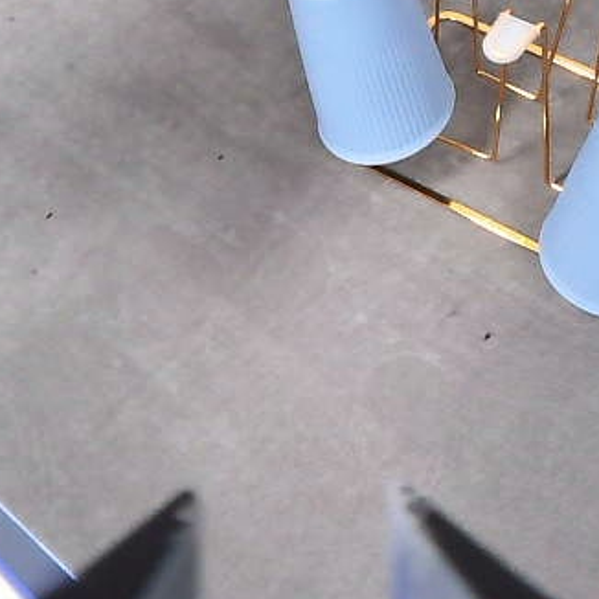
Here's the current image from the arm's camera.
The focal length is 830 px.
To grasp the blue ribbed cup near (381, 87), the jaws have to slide right.
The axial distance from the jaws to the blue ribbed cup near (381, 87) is 13.6 inches.
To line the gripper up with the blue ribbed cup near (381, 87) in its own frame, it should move 1.5 inches to the right and 1.7 inches up.
